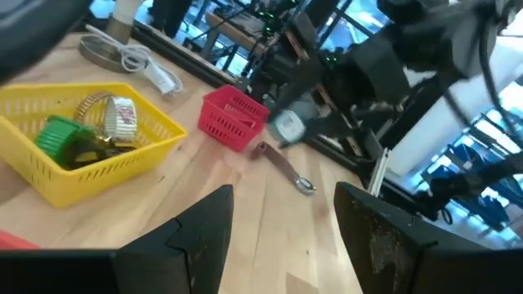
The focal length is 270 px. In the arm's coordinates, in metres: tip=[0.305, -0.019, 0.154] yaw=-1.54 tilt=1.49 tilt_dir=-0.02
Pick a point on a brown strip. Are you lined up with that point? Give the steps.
Brown strip: at (281, 160)
Going straight down, the gripper lands: below the image
Error right in the image ≈ 0.109 m
Error up in the image ≈ 0.366 m
Image right, in the arm's axes = (cos(yaw), sin(yaw)) = (cos(-1.54), sin(-1.54)) = (0.031, -1.000)
Image up, in the arm's axes = (-sin(yaw), cos(yaw)) = (1.000, 0.031)
Move = error right × image right + error up × image up = 0.109 × (0.031, -1.000) + 0.366 × (1.000, 0.031) = (0.369, -0.098) m
Target = tip + move = (0.305, -0.019) + (0.369, -0.098) = (0.674, -0.117) m
Distance to move = √(0.369² + (-0.098)²) = 0.382 m
Lined up (within 0.02 m)? 0.382 ≥ 0.02, so no
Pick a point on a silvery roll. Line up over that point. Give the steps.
Silvery roll: at (114, 114)
Going straight down, the gripper lands: below the image
Error right in the image ≈ -0.135 m
Error up in the image ≈ 0.182 m
Image right, in the arm's axes = (cos(yaw), sin(yaw)) = (cos(-1.54), sin(-1.54)) = (0.031, -1.000)
Image up, in the arm's axes = (-sin(yaw), cos(yaw)) = (1.000, 0.031)
Move = error right × image right + error up × image up = -0.135 × (0.031, -1.000) + 0.182 × (1.000, 0.031) = (0.178, 0.141) m
Target = tip + move = (0.305, -0.019) + (0.178, 0.141) = (0.483, 0.122) m
Distance to move = √(0.178² + 0.141²) = 0.227 m
Lined up to begin with (within 0.02 m)? 0.227 ≥ 0.02, so no
